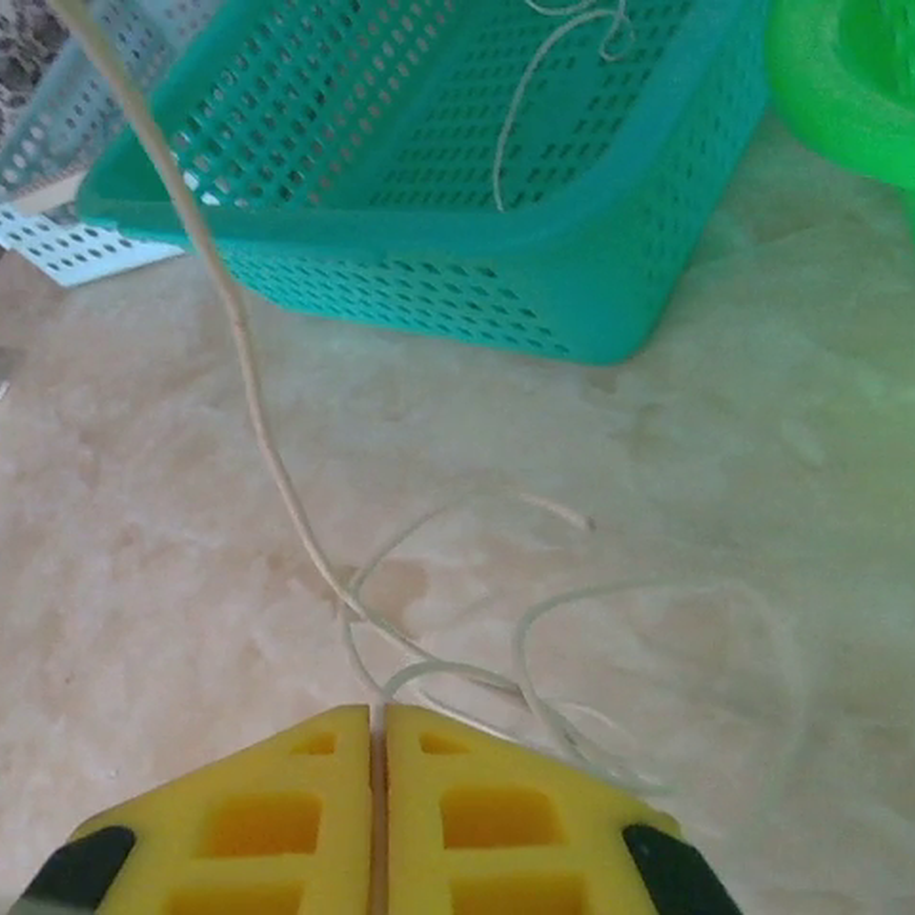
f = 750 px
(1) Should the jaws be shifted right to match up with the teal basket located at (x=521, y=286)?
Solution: Yes
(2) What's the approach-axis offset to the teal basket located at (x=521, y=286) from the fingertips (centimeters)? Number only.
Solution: 15.0
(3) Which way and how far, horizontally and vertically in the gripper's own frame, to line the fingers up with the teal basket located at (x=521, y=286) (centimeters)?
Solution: 4.4 to the right, 2.4 up
